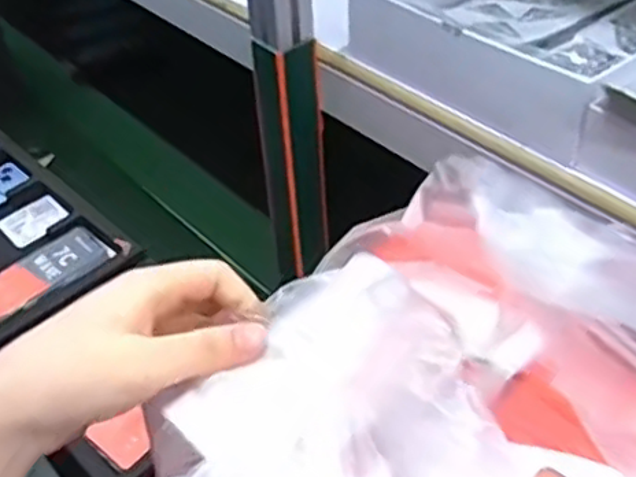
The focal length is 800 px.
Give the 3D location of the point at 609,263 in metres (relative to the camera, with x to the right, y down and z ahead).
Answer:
(0.087, 0.008, 0.246)

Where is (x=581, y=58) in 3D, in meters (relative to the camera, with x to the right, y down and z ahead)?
(0.210, -0.144, 0.654)

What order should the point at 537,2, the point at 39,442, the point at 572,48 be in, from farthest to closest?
the point at 537,2, the point at 572,48, the point at 39,442

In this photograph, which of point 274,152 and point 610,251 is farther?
point 274,152

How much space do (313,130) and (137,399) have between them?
1.547 feet

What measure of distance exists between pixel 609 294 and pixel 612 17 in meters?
0.527

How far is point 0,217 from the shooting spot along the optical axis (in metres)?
1.103

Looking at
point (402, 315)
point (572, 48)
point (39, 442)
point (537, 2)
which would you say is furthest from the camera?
point (537, 2)

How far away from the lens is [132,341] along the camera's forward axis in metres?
0.324

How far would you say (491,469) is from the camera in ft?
0.980

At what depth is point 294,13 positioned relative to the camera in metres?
0.686

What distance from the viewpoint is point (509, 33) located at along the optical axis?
700mm

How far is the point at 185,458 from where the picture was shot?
0.303 metres

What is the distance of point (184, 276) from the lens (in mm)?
353

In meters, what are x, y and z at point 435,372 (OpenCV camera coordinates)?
(0.040, 0.046, 0.278)

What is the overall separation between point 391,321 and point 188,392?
104 mm

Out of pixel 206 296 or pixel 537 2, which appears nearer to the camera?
pixel 206 296

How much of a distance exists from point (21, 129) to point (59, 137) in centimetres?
8.5

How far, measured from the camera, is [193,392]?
331 mm

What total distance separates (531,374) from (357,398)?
0.280ft

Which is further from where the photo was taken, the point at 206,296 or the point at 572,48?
the point at 572,48

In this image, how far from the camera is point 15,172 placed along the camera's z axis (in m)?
1.175

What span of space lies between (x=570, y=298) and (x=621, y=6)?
56.0 centimetres
